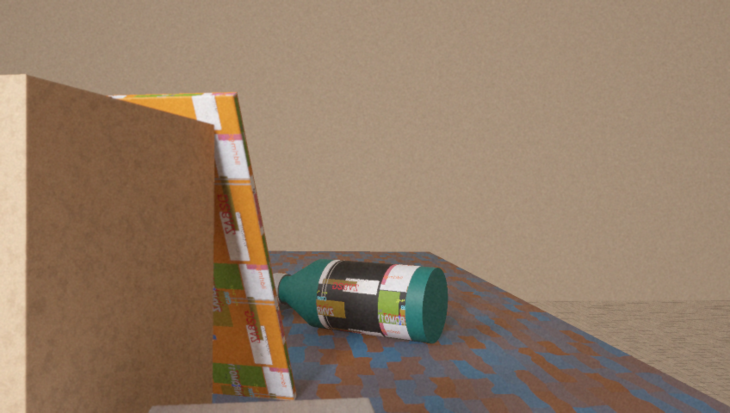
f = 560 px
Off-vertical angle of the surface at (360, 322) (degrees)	30
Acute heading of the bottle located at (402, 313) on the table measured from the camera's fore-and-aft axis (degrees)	63
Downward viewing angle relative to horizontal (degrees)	1
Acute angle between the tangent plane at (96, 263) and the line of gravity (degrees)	0
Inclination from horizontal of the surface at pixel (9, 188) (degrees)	90
